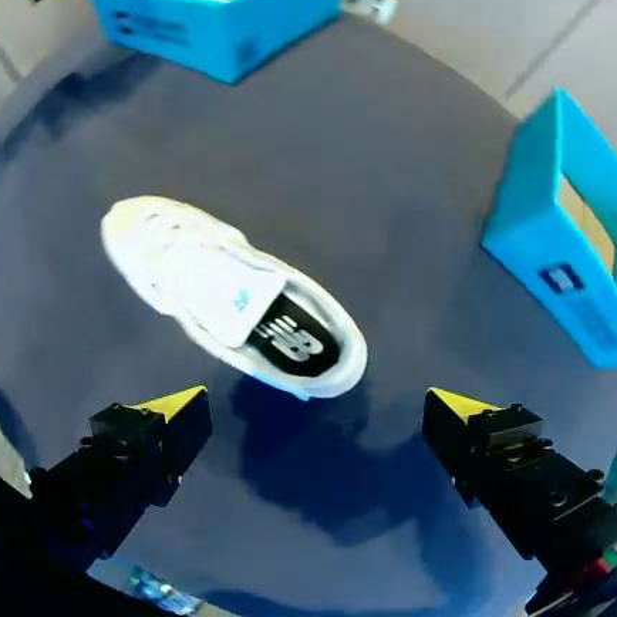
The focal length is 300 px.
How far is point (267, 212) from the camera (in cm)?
32.3
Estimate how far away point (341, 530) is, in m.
0.268
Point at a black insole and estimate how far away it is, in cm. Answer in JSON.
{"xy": [286, 337], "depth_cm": 25.8}
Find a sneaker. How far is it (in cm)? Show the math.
Location: (216, 293)
Edge pixels: (200, 346), (262, 252)
Size in pixels = sqrt((262 - 200)^2 + (346 - 252)^2) = 113 px
Actual size ≈ 8.5 cm
Distance = focal length * actual size / size in pixels = 300 * 8.5 / 113 = 22.6 cm
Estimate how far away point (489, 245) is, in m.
0.343
